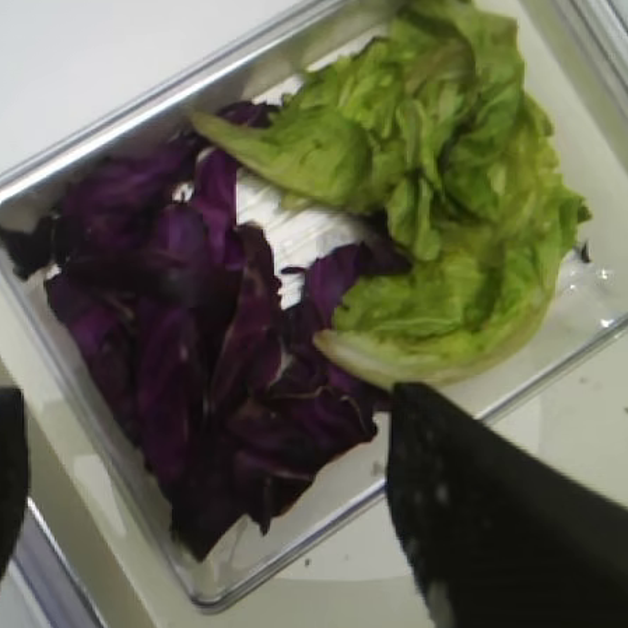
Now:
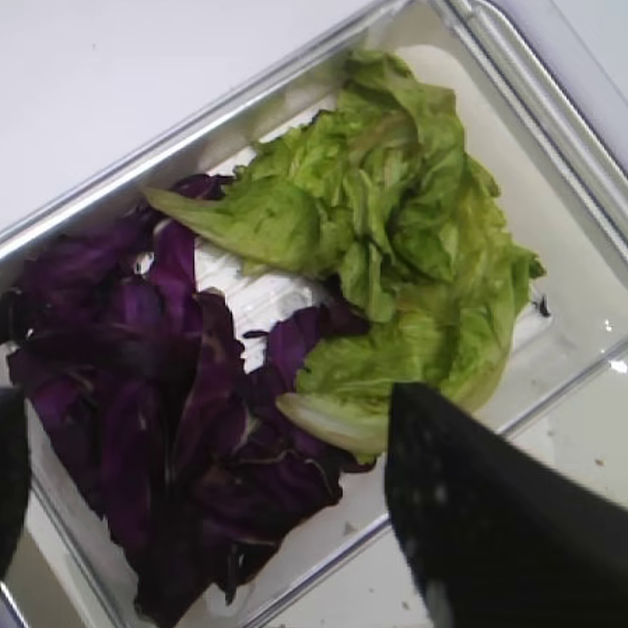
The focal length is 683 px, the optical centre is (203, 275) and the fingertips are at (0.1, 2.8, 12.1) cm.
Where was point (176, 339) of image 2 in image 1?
[217, 270]
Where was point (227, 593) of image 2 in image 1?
[261, 524]
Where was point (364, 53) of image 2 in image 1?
out of view
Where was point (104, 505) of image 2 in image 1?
[139, 434]
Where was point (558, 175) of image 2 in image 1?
[622, 116]
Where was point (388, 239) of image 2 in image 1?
[438, 175]
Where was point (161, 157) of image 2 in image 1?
[207, 81]
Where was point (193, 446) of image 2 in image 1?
[232, 379]
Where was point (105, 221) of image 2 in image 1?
[150, 145]
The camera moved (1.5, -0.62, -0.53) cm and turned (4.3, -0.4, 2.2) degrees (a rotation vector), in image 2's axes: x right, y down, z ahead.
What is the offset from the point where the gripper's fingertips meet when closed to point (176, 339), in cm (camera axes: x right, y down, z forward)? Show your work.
In image 1: (217, 270)
Lens distortion: small
With the camera's turn undone = (217, 270) rotated by (-4.3, 0.4, -2.2) degrees = (223, 321)
Disparity in x = 223 - 176 = 47 px
Pixels from centre = 223 - 203 = 20 px
Depth = (focal length · move right - pixels from centre · move ahead) / disparity = (683 · 1.5 - 20 · (-0.53)) / 47 = (1024.5 - (-10.6)) / 47 = 1035.1 / 47 = 22.0 cm
Right of the camera = (x - centre x) · depth / focal length = (176 - 203) · 22.0 / 683 = -0.9 cm
Down from the camera = (y - centre y) · depth / focal length = (339 - 275) · 22.0 / 683 = 2.1 cm
From the fingertips = (right, down, depth) - fingertips = (-0.9, 2.1, 22.0) - (0.1, 2.8, 12.1) = (-1.0, -0.7, 9.9) cm
If I closed now, would that point be between the fingertips? no
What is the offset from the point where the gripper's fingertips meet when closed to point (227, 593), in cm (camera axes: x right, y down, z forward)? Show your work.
In image 1: (261, 524)
Lens distortion: small
With the camera's turn undone = (261, 524) rotated by (-4.3, 0.4, -2.2) degrees = (279, 581)
Disparity in x = 279 - 227 = 52 px
Pixels from centre = 279 - 203 = 76 px
Depth = (focal length · move right - pixels from centre · move ahead) / disparity = (683 · 1.5 - 76 · (-0.53)) / 52 = (1024.5 - (-40.28)) / 52 = 1064.78 / 52 = 20.5 cm
Right of the camera = (x - centre x) · depth / focal length = (227 - 203) · 20.5 / 683 = 0.7 cm
Down from the camera = (y - centre y) · depth / focal length = (593 - 275) · 20.5 / 683 = 9.5 cm
From the fingertips = (right, down, depth) - fingertips = (0.7, 9.5, 20.5) - (0.1, 2.8, 12.1) = (0.6, 6.7, 8.4) cm
If I closed now, would that point be between the fingertips? no
